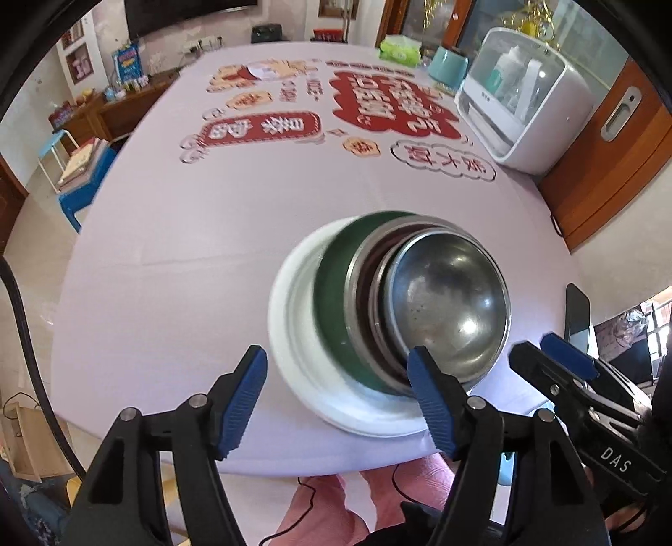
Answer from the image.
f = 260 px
- straight-line distance the smaller steel bowl @ x=454, y=303 to the green dish @ x=332, y=294: 9.7 centimeters
- farther from camera (the smaller steel bowl @ x=454, y=303 vs the pink printed tablecloth @ x=210, y=235): the pink printed tablecloth
- the white plate @ x=303, y=336–the pink printed tablecloth @ x=210, y=235 distance: 16.3 centimeters
- the spot at pixel x=300, y=204 or the spot at pixel x=266, y=101 farther away: the spot at pixel x=266, y=101
